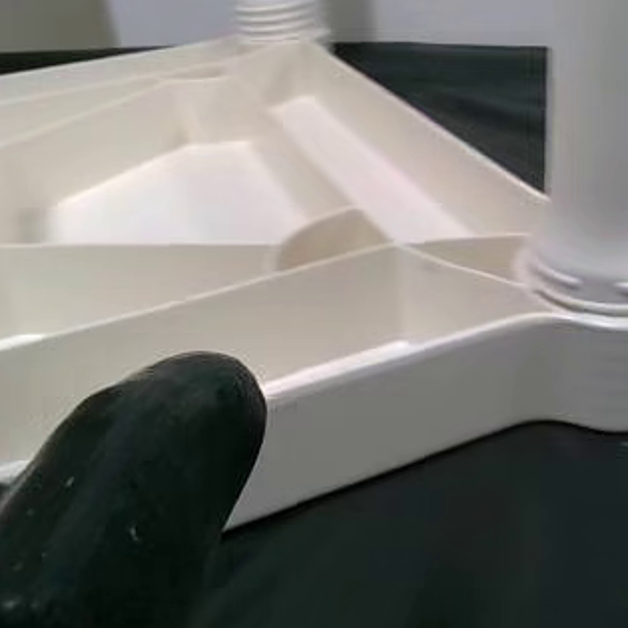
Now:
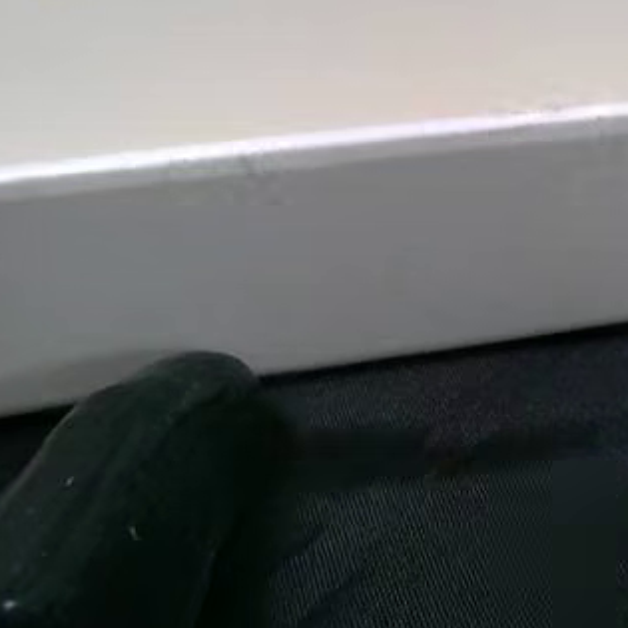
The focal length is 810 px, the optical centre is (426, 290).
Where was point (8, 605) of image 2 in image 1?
on the gripper
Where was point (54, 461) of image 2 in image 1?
on the gripper
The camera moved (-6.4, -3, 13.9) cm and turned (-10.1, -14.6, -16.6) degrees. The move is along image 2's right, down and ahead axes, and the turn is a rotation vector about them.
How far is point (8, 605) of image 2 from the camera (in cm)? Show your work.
Same point in image 1: it moves with the camera, so can't triangulate
Depth ≈ 5.5 cm
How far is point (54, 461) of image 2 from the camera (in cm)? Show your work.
Same point in image 1: it moves with the camera, so can't triangulate
Depth ≈ 6.7 cm
